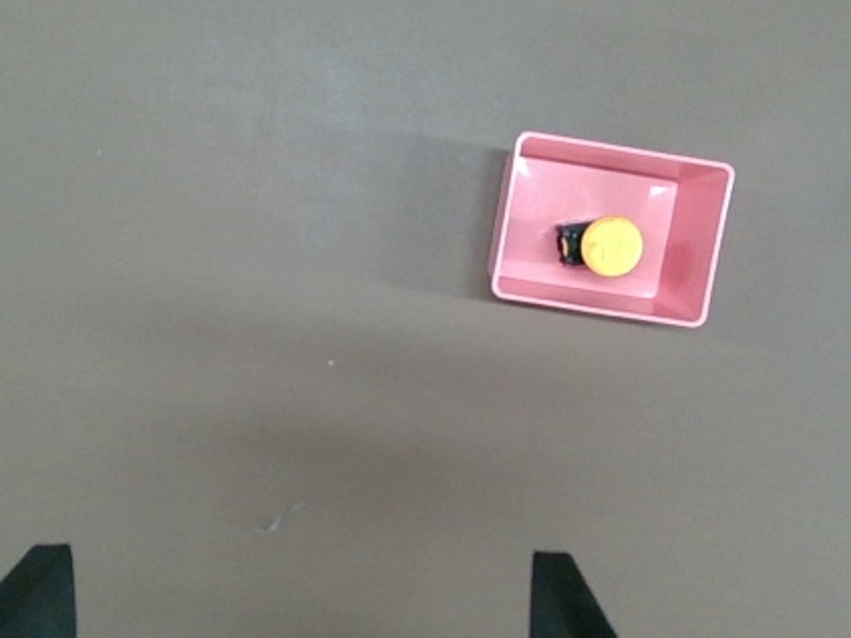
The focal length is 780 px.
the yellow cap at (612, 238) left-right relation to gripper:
Right
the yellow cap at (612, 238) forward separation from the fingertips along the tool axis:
33.9 cm
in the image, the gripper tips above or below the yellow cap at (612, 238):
Below
